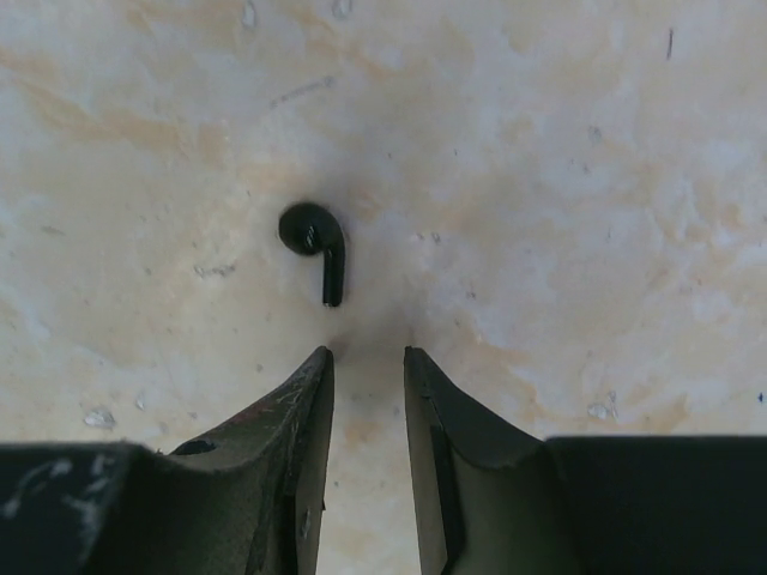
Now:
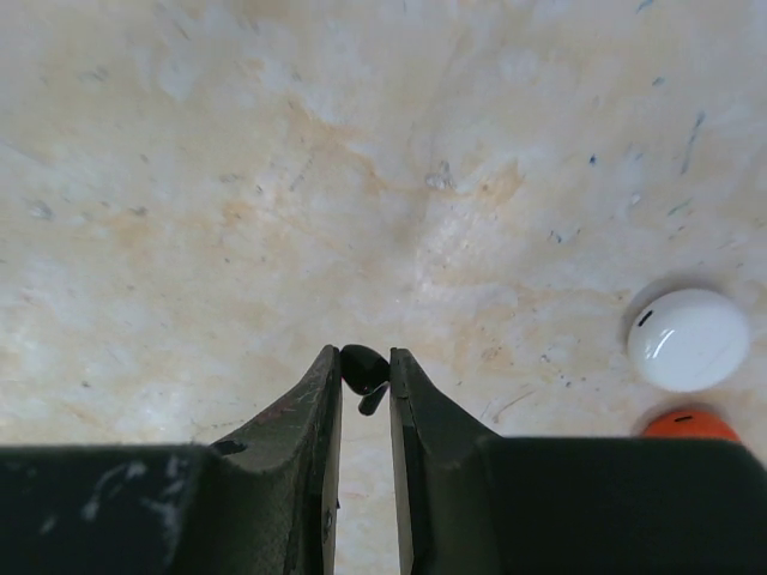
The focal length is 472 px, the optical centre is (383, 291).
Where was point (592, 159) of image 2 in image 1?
[759, 398]
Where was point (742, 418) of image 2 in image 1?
out of view
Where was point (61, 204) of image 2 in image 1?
[132, 412]
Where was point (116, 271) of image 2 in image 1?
hidden
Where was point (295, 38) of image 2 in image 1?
[480, 256]
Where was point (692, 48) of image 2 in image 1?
out of view
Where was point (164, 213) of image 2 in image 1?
hidden
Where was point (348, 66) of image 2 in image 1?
[532, 290]
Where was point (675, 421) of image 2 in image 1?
out of view
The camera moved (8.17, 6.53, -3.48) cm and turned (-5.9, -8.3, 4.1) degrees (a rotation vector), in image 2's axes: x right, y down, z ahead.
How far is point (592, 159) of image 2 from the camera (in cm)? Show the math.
In image 1: (759, 398)
Lens distortion: small
With the camera's turn undone = (759, 398) rotated by (5.9, 8.3, -4.1) degrees = (885, 326)
Shift in x = 885 - 592 = 293 px
Pixels from centre = 885 - 383 = 502 px
Depth = (focal length × move right - pixels from centre × move ahead) / shift = (472 × 8.17 - 502 × (-3.48)) / 293 = (3856.24 - (-1746.96)) / 293 = 5603.2 / 293 = 19.1 cm
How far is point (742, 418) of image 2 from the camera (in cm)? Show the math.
In image 1: out of view, so can't triangulate
Depth by eye ≈ 24.1 cm
